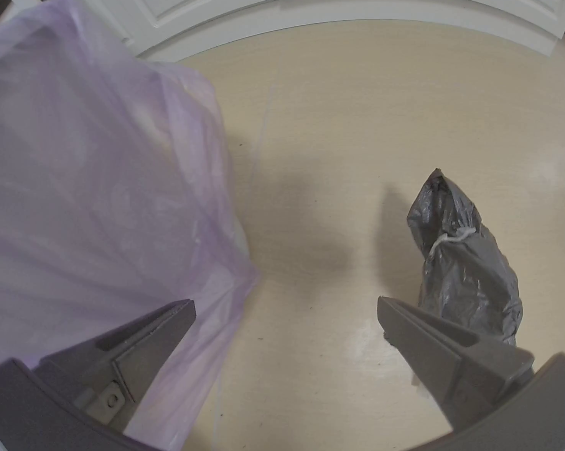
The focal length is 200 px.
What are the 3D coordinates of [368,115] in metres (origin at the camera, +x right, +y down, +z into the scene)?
(0.119, -0.148, 0.232)

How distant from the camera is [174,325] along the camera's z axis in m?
0.08

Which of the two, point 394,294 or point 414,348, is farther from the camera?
point 394,294

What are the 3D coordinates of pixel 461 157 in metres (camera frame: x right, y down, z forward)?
(0.220, -0.077, 0.183)

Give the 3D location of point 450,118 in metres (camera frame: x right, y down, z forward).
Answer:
(0.231, -0.140, 0.197)

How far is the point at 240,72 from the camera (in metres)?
0.34

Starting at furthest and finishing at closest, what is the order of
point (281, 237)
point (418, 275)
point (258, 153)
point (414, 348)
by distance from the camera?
point (258, 153)
point (281, 237)
point (418, 275)
point (414, 348)

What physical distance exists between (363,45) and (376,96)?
0.16m

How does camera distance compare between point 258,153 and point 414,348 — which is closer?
point 414,348

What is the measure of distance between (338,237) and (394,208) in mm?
68

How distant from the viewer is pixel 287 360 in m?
0.19

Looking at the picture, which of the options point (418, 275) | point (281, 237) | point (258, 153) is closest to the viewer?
point (418, 275)

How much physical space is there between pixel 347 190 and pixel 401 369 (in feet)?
0.64

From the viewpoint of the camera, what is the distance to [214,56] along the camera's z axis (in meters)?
0.40

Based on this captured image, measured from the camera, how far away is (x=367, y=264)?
0.625 ft

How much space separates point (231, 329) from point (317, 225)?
0.497 feet

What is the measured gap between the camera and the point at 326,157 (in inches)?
9.25

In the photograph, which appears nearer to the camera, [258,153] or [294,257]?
[294,257]

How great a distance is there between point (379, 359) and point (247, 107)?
38.8 centimetres

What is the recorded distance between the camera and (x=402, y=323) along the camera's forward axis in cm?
7.2

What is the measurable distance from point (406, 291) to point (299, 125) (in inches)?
9.67

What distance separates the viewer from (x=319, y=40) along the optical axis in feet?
1.02

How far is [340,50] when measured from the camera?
0.28 metres
